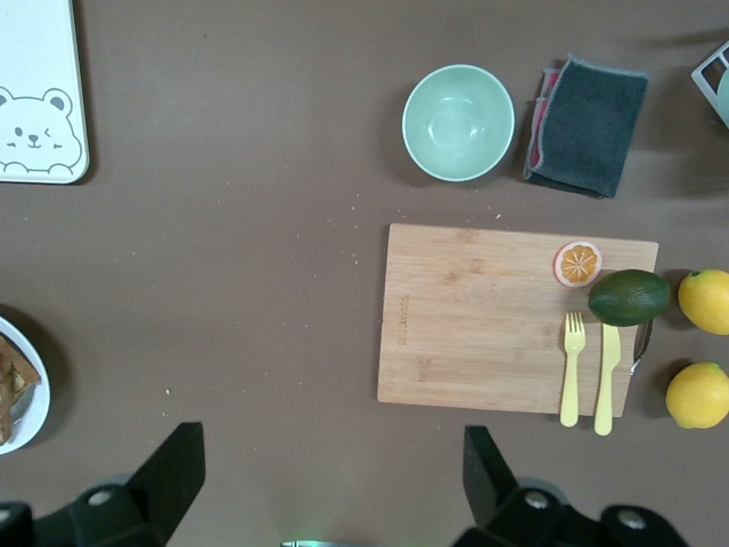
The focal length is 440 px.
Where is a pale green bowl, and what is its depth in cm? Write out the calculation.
Pixel: (459, 108)
Opposite edges: (458, 65), (458, 180)
Apparent size = 180 - 65 = 115 px
Actual size ≈ 11.9 cm
Distance = focal length * actual size / apparent size = 440 * 11.9 / 115 = 45.5 cm
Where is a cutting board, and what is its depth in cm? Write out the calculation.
Pixel: (476, 304)
Opposite edges: (512, 411), (523, 232)
Apparent size = sqrt((523 - 512)^2 + (411 - 232)^2) = 179 px
Actual size ≈ 23.8 cm
Distance = focal length * actual size / apparent size = 440 * 23.8 / 179 = 58.5 cm
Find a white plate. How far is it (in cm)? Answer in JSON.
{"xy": [29, 413], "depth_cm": 59.5}
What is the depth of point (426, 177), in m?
0.535
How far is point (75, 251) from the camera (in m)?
0.572
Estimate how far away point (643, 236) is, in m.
0.542
